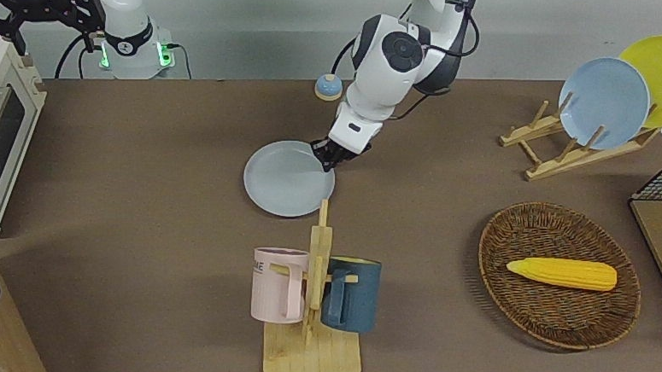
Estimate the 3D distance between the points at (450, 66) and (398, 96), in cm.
11.7
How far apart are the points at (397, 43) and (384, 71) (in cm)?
4.8
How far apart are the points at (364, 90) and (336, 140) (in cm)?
9.9
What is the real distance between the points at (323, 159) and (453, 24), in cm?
34.1
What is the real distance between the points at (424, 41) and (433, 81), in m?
0.070
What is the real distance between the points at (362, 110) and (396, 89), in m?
0.076
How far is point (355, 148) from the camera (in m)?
0.884
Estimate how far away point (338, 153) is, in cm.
101.5
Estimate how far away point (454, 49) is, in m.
0.879
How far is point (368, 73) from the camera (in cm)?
82.3
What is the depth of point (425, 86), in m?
0.911
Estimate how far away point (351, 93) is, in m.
0.885
